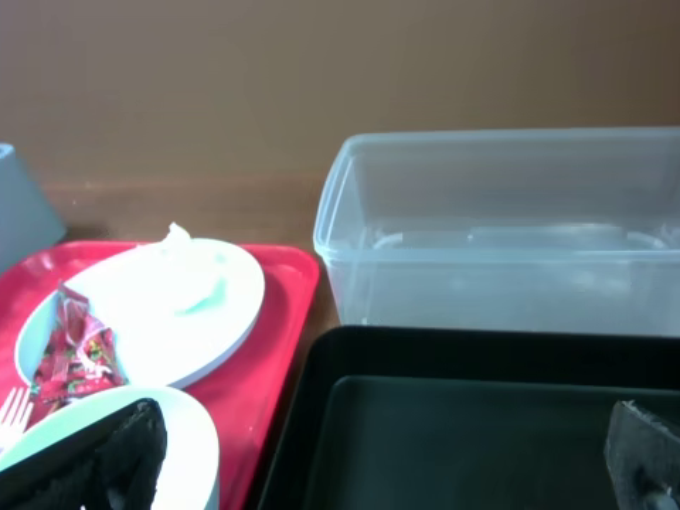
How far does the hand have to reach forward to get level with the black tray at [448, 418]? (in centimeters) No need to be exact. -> It's 15 cm.
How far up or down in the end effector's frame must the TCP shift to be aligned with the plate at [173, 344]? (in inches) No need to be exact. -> It's 5 in down in the gripper's frame.
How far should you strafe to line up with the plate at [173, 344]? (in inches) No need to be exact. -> Maybe 6 in left.
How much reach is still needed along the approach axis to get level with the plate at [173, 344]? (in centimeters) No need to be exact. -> 22 cm in the pointing direction.
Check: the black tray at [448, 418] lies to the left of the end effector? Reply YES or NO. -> NO
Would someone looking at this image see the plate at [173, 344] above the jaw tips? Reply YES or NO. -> YES.
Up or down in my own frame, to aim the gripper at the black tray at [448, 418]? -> It's down.
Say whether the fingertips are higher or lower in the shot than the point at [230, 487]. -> In the shot, the fingertips appear higher than the point at [230, 487].
